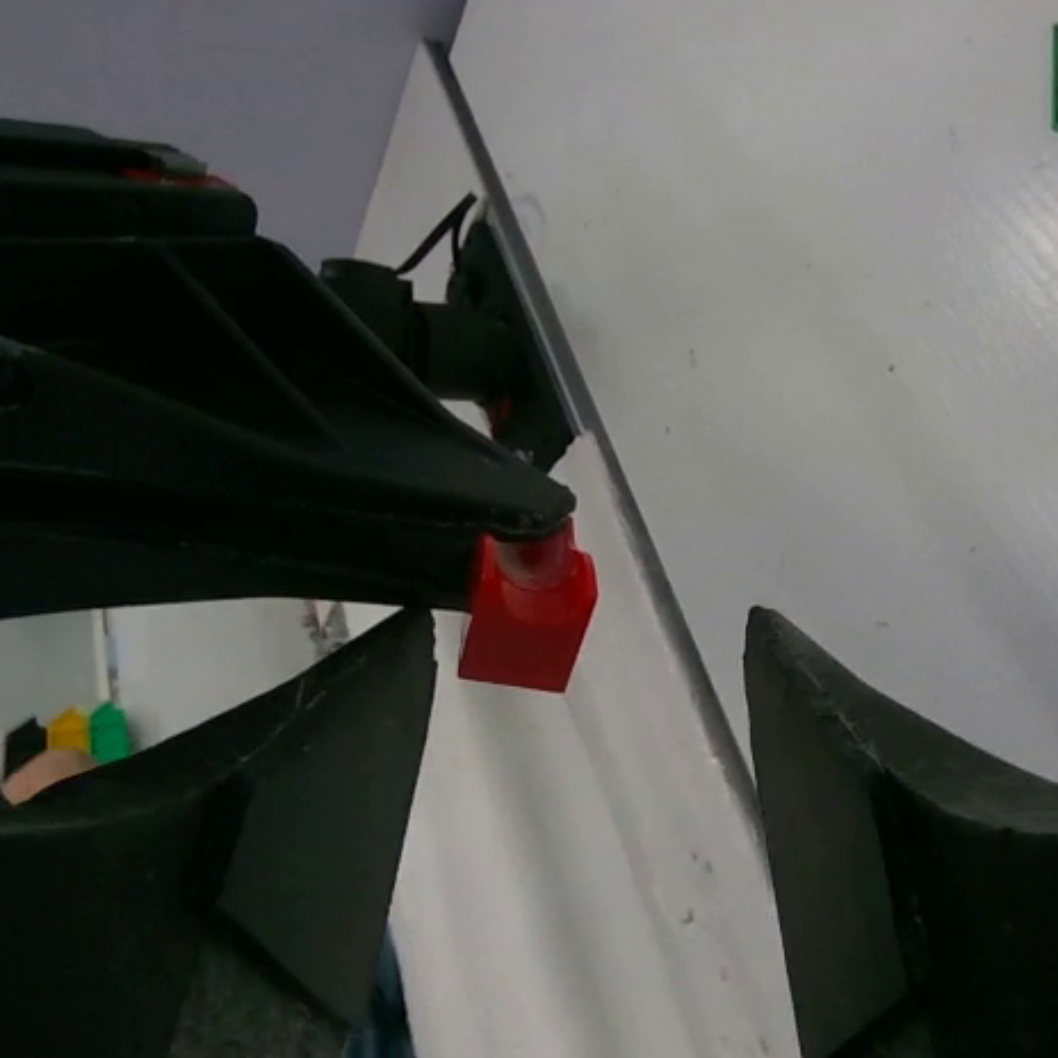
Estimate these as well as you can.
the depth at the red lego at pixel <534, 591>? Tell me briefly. The red lego at pixel <534, 591> is at a depth of 133 millimetres.
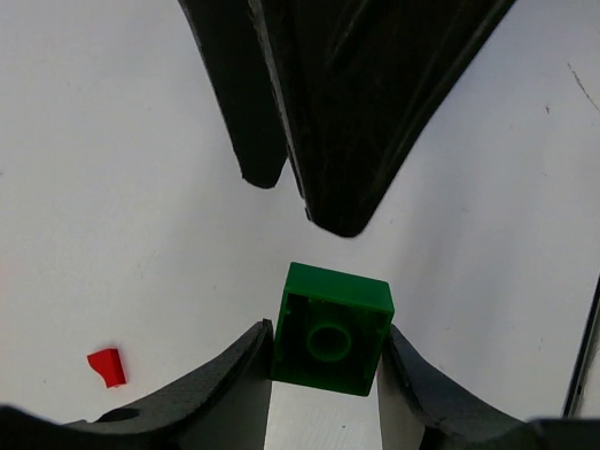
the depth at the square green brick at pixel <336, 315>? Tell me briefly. The square green brick at pixel <336, 315> is at a depth of 129 millimetres.
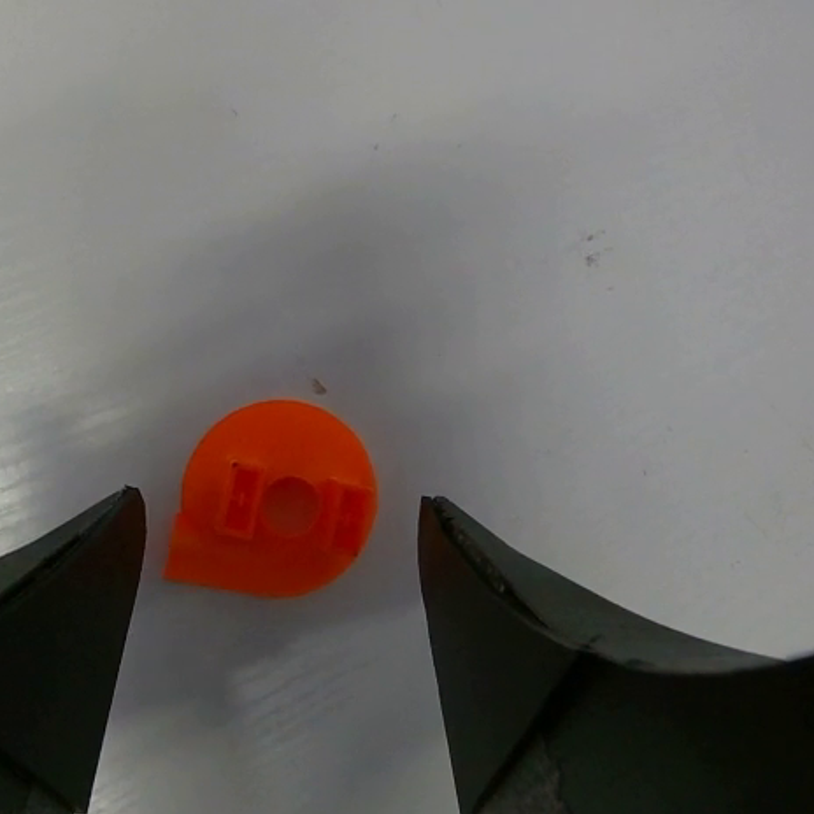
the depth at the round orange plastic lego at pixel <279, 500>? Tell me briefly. The round orange plastic lego at pixel <279, 500> is at a depth of 158 millimetres.
